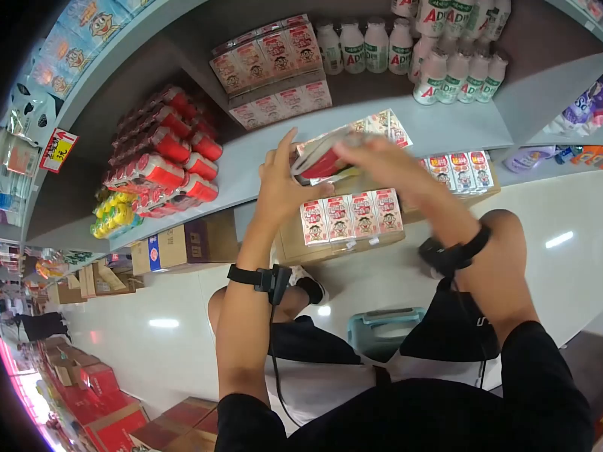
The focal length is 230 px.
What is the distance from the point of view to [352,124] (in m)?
0.386

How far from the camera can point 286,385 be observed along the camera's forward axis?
366 mm

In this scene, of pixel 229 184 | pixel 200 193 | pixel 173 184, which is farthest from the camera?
pixel 229 184

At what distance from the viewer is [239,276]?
1.121 ft

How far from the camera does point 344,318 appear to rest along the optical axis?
88.6 centimetres

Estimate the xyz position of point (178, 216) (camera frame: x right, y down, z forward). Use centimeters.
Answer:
(-31.2, -2.6, 52.3)

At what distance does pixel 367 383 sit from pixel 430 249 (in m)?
0.291

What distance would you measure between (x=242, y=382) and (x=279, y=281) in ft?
0.599

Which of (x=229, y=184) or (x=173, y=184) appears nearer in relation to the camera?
(x=173, y=184)

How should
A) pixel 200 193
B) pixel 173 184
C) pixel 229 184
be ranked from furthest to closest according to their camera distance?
pixel 229 184
pixel 200 193
pixel 173 184

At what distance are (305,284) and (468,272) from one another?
0.625 m

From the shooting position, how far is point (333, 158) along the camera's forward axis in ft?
0.985

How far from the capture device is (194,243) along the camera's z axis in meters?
0.663

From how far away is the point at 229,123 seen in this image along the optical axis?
0.483 m

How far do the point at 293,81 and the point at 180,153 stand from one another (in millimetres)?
243

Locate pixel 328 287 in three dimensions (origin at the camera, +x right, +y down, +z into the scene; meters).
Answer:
(0.105, 0.245, 0.894)

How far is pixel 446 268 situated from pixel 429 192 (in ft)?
0.459

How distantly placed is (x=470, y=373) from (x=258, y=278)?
0.434m

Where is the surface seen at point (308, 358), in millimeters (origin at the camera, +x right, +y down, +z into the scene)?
(6, 254, 395)

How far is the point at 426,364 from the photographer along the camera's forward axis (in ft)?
1.110

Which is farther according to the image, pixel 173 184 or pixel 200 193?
pixel 200 193

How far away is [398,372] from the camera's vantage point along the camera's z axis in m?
0.364
